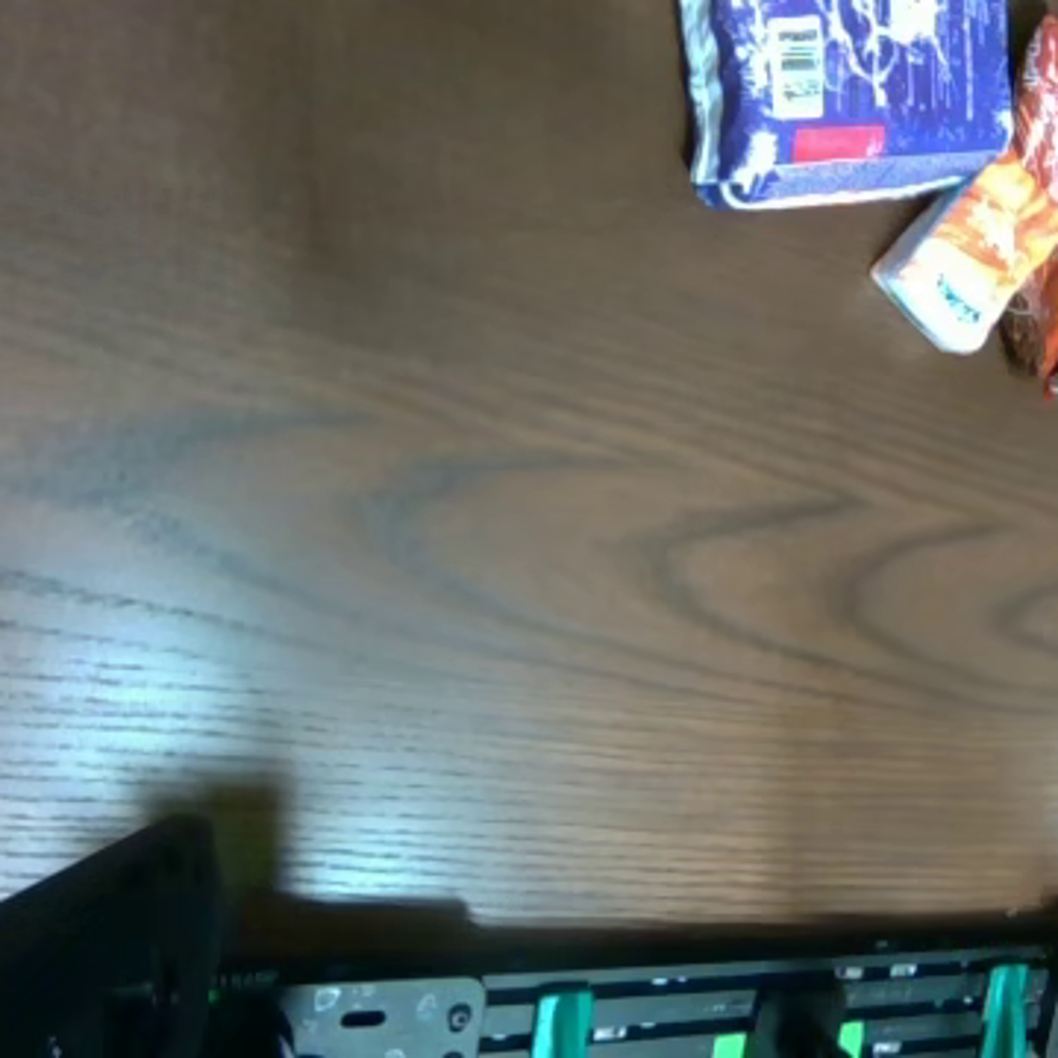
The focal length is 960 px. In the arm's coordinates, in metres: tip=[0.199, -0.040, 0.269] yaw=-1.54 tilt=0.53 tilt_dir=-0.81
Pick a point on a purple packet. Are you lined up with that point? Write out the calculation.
Purple packet: pixel (853, 92)
Going straight down, the gripper lands at: (363, 542)
Offset right in the picture ≈ 0.169 m
Offset up in the picture ≈ 0.166 m
Picture right, in the arm's axes = (cos(yaw), sin(yaw)) = (cos(-1.54), sin(-1.54)) = (0.031, -1.000)
Picture up, in the arm's axes = (-sin(yaw), cos(yaw)) = (1.000, 0.031)
Move = offset right × picture right + offset up × picture up = 0.169 × (0.031, -1.000) + 0.166 × (1.000, 0.031) = (0.171, -0.164) m
Goal = tip + move = (0.199, -0.040) + (0.171, -0.164) = (0.370, -0.204) m
Distance to move = √(0.171² + (-0.164)²) = 0.237 m
Lined up (within 0.02 m)? 0.237 ≥ 0.02, so no
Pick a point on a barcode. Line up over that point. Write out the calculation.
Barcode: pixel (806, 60)
Going straight down, the gripper lands at: (363, 542)
Offset right in the picture ≈ 0.149 m
Offset up in the picture ≈ 0.174 m
Picture right, in the arm's axes = (cos(yaw), sin(yaw)) = (cos(-1.54), sin(-1.54)) = (0.031, -1.000)
Picture up, in the arm's axes = (-sin(yaw), cos(yaw)) = (1.000, 0.031)
Move = offset right × picture right + offset up × picture up = 0.149 × (0.031, -1.000) + 0.174 × (1.000, 0.031) = (0.179, -0.144) m
Goal = tip + move = (0.199, -0.040) + (0.179, -0.144) = (0.378, -0.184) m
Distance to move = √(0.179² + (-0.144)²) = 0.230 m
Lined up to begin with (within 0.02 m)? 0.230 ≥ 0.02, so no
